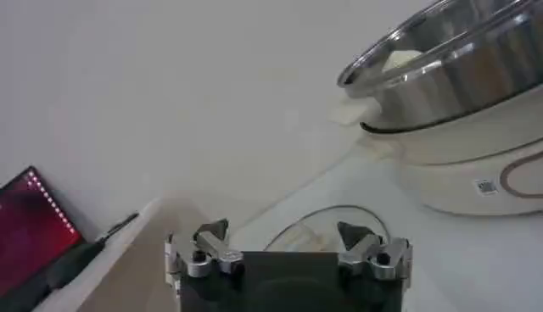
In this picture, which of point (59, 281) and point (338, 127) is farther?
point (338, 127)

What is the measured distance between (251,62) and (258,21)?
86mm

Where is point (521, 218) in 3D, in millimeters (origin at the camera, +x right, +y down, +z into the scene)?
(284, 70, 314)

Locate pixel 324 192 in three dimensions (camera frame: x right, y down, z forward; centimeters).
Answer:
(12.5, 8.1, 64.0)

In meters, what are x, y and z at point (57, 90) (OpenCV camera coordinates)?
(-0.494, -0.154, 0.646)

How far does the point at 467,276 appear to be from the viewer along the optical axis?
11.81 inches

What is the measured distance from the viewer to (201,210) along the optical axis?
2.473 ft

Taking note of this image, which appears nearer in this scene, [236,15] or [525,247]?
[525,247]

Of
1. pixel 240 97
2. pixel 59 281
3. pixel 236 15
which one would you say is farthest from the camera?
pixel 240 97

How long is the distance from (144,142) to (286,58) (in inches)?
15.66

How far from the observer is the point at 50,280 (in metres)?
0.499

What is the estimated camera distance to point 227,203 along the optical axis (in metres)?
0.748

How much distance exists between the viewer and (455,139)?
0.958 ft

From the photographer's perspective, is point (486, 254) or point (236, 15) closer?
point (486, 254)

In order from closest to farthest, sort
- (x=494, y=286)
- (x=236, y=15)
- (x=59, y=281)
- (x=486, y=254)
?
(x=494, y=286)
(x=486, y=254)
(x=59, y=281)
(x=236, y=15)

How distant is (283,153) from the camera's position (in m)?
0.705

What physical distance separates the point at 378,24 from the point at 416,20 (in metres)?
0.165

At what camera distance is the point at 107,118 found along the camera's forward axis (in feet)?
2.191

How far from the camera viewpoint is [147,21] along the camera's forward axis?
60.2 centimetres

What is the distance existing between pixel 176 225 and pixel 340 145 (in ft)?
1.604

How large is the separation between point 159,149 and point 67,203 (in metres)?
0.296

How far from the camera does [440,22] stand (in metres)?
0.443

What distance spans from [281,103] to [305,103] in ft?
0.185
